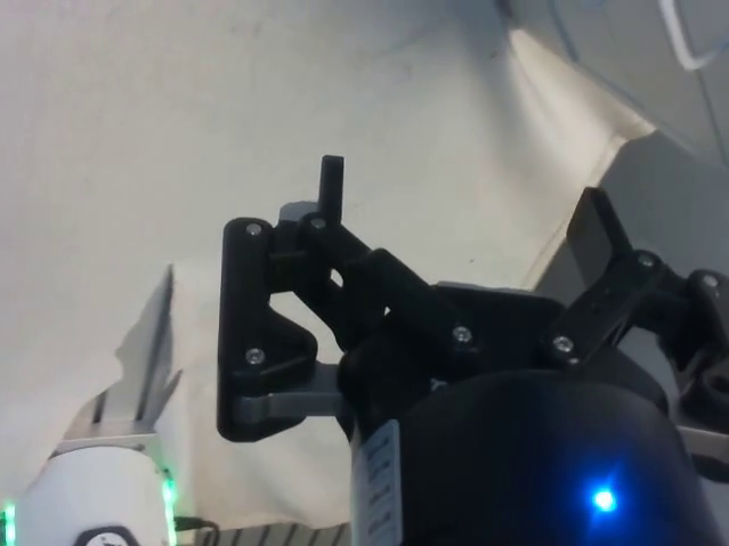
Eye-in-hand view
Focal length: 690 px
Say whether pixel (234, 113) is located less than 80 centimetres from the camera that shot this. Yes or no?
Yes.
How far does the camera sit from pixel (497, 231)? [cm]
73.6 centimetres.
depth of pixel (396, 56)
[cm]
56.5 centimetres.
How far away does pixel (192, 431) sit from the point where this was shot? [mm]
737 millimetres.
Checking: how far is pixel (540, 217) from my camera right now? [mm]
741 millimetres.
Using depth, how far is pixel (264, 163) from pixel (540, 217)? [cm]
31.5 centimetres.
